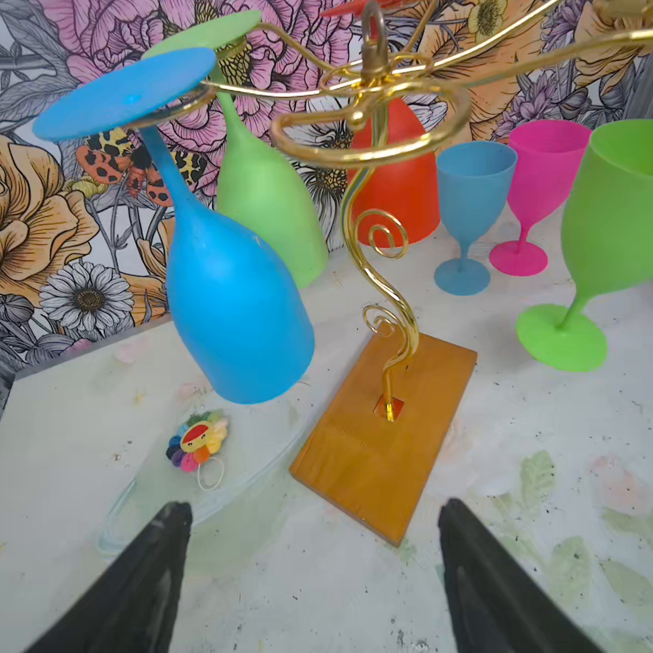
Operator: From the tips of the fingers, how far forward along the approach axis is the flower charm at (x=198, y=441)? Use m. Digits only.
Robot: 0.249
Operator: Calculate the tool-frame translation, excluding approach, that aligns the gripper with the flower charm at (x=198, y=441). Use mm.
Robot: left: 126 and down: 216
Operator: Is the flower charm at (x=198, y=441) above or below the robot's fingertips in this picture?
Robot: above
